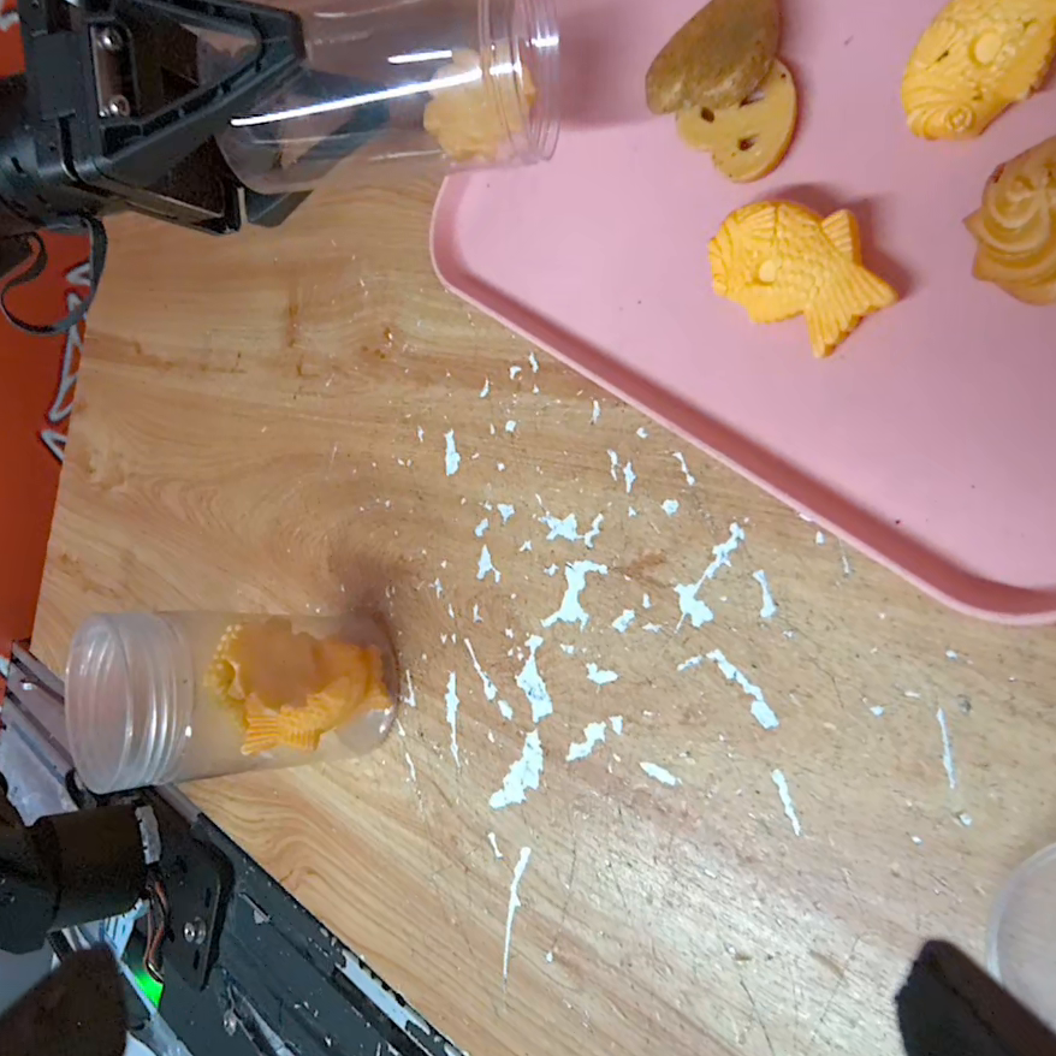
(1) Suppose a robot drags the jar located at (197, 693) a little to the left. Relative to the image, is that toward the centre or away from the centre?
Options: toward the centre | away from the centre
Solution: away from the centre
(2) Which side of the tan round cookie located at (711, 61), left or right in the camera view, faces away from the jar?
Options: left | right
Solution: right
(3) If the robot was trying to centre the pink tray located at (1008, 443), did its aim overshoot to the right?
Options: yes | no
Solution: no
